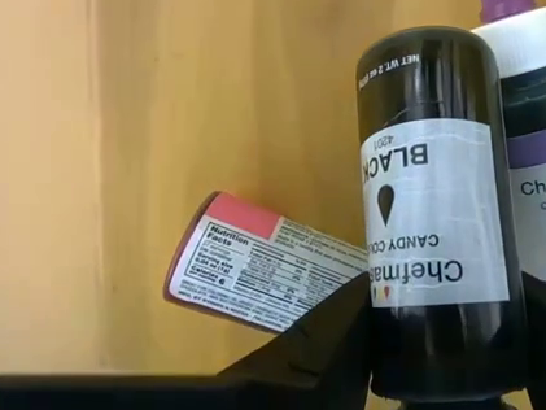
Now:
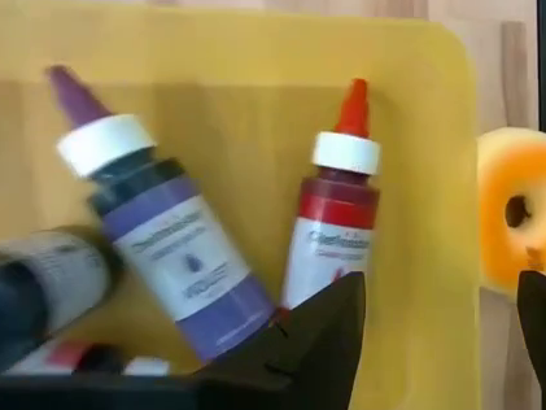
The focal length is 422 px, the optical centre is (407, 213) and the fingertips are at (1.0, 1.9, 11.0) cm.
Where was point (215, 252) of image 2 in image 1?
out of view
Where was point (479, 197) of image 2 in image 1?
out of view
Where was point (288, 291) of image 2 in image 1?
out of view
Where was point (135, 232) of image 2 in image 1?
[539, 168]
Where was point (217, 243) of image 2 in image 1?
out of view
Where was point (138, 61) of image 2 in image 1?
out of view
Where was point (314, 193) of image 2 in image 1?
out of view
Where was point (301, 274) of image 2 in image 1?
out of view
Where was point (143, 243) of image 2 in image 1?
[539, 183]
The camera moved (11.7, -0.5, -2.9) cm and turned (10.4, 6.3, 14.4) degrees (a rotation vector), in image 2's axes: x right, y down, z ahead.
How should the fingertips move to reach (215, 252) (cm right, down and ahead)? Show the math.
Match in image 1: out of view, so can't triangulate
Depth ≈ 15.8 cm
Right of the camera = (x - centre x) × depth / focal length = (215 - 407) × 15.8 / 422 = -7.2 cm
Down from the camera = (y - centre y) × depth / focal length = (252 - 213) × 15.8 / 422 = 1.5 cm
Offset = (right, down, depth) - fingertips = (-7.2, 1.5, 15.8) - (1.0, 1.9, 11.0) = (-8.2, -0.4, 4.8) cm
Would closing now pinch that exact spot? no
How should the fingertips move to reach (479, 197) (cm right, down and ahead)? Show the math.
Match in image 1: out of view, so can't triangulate
Depth ≈ 19.3 cm
Right of the camera = (x - centre x) × depth / focal length = (479 - 407) × 19.3 / 422 = 3.3 cm
Down from the camera = (y - centre y) × depth / focal length = (197 - 213) × 19.3 / 422 = -0.7 cm
Offset = (right, down, depth) - fingertips = (3.3, -0.7, 19.3) - (1.0, 1.9, 11.0) = (2.3, -2.6, 8.3) cm
Would closing now pinch that exact spot? no
